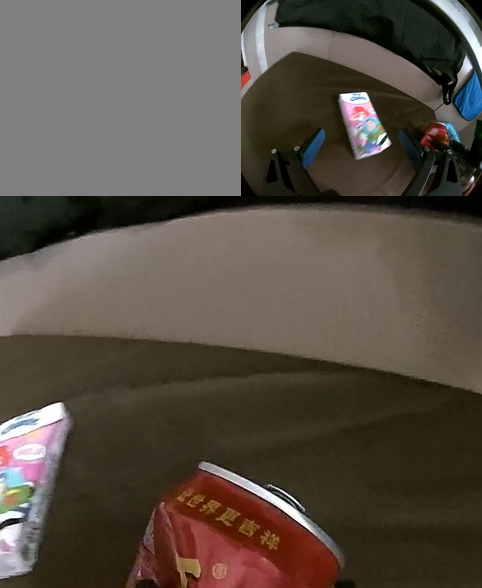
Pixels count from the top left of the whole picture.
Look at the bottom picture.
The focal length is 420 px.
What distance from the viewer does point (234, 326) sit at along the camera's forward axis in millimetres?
271

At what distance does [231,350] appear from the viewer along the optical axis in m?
0.279

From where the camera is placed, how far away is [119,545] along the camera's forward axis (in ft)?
0.572

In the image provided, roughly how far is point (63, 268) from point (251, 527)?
31.4 cm

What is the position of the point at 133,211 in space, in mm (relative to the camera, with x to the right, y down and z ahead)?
(-67, -118, 243)

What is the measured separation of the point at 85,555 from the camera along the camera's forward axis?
0.174 meters

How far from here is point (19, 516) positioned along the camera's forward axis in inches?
6.83

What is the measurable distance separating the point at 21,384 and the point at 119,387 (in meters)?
0.125

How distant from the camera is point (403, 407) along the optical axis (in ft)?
0.659

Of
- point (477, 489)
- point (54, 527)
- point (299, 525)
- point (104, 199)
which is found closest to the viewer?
point (299, 525)

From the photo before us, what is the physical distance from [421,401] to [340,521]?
0.084m

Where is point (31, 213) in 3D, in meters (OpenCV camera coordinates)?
(-0.158, -0.147, 0.274)

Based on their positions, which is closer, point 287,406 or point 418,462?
point 418,462

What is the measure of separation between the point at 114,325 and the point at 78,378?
0.204 ft

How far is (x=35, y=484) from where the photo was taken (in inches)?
7.53

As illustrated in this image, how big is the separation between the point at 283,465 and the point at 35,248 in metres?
0.292

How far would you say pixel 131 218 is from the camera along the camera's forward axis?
0.252 metres

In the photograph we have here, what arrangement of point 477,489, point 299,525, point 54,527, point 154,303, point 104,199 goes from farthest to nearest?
point 154,303, point 104,199, point 54,527, point 477,489, point 299,525

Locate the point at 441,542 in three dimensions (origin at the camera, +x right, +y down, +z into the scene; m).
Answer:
(0.079, 0.055, 0.140)

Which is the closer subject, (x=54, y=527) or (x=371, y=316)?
(x=54, y=527)

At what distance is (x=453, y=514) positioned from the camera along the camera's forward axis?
0.149 m

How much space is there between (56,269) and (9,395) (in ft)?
0.389

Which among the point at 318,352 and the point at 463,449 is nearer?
the point at 463,449
